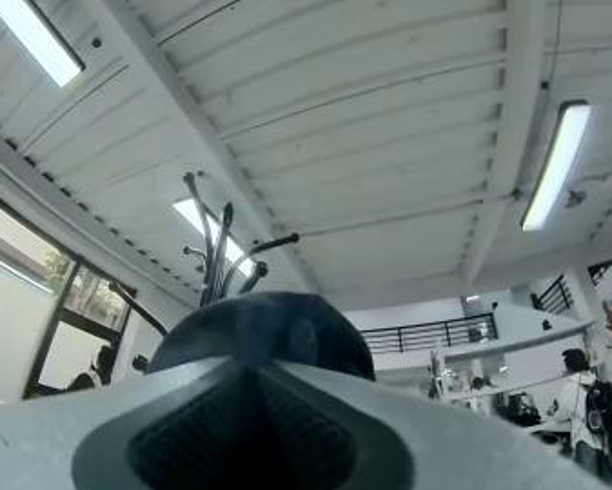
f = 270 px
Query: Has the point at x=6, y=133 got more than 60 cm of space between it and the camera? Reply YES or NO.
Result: YES
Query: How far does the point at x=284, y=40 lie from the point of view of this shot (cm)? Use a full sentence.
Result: Along the camera's viewing axis, the point at x=284, y=40 is 119 cm out.
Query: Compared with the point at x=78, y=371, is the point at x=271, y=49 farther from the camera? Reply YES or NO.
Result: NO
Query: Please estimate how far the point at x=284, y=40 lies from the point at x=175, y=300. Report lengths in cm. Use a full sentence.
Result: In the real scene, the point at x=284, y=40 and the point at x=175, y=300 are separated by 356 cm, point to point.
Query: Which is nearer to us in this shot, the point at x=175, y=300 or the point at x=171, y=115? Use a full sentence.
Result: Out of the point at x=175, y=300 and the point at x=171, y=115, closest to the camera is the point at x=171, y=115.
